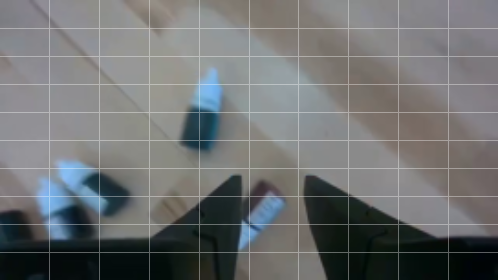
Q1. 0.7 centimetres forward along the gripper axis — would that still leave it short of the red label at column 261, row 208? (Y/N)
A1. Y

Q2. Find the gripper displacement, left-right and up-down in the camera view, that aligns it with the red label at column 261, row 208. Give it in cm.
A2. 0.5 to the left, 2.5 down

